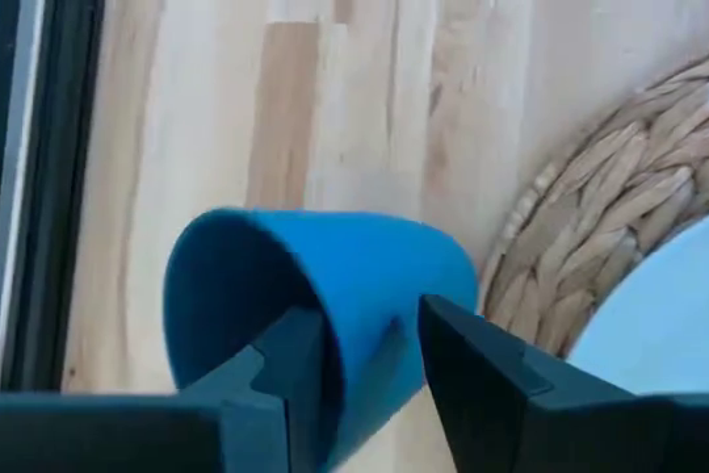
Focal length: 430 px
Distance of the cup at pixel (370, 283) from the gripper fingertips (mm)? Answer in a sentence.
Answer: The separation between the fingertips and the cup at pixel (370, 283) measures 10 mm.
